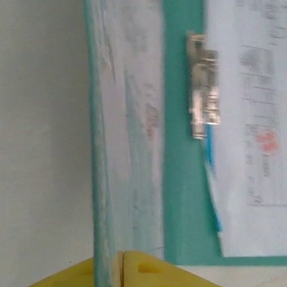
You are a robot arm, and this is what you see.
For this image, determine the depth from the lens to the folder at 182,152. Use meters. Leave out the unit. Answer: 0.288
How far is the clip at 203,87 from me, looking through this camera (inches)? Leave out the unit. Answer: 11.9
